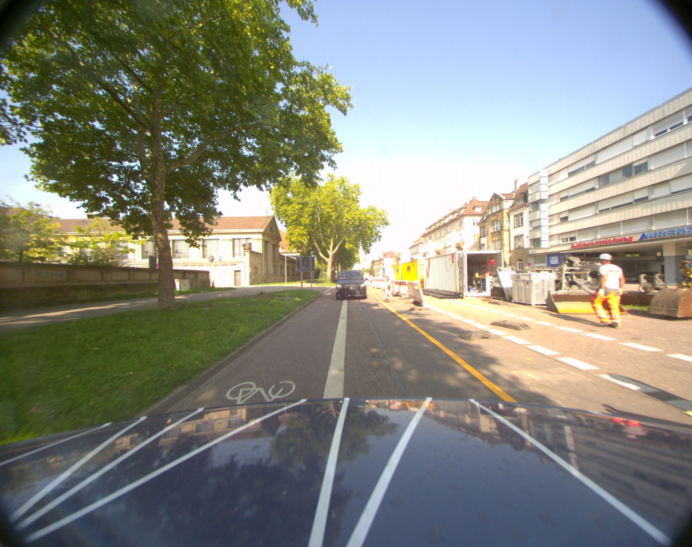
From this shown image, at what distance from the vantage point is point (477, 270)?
1614cm

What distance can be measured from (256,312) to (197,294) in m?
10.0

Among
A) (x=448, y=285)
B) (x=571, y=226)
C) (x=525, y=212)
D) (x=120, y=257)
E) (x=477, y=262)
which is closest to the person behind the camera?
(x=448, y=285)

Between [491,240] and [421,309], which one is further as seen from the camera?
[491,240]

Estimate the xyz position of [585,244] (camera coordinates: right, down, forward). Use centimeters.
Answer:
(2782, -370, 2834)

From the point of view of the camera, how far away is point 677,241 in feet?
67.2

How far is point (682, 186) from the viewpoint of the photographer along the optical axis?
67.0ft

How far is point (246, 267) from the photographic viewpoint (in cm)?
3112

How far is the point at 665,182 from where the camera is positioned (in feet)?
70.5

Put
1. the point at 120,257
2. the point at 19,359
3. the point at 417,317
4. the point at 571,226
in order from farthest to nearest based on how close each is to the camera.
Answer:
1. the point at 571,226
2. the point at 120,257
3. the point at 417,317
4. the point at 19,359

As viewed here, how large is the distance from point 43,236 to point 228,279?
16193 mm

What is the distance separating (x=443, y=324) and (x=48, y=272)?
15781mm

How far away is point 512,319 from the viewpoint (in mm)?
8154

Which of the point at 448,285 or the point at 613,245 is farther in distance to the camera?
the point at 613,245

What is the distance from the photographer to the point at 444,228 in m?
70.6

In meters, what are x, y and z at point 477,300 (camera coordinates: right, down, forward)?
(7.08, 1.29, 13.20)

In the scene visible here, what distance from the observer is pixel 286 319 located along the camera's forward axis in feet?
28.2

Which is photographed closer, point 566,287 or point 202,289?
point 566,287

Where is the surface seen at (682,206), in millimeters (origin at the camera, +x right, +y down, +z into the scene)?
(27956, -5850, 20277)

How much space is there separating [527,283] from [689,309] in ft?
12.7

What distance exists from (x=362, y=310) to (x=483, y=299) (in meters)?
7.36

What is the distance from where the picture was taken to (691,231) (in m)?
19.6

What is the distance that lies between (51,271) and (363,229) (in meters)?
38.6
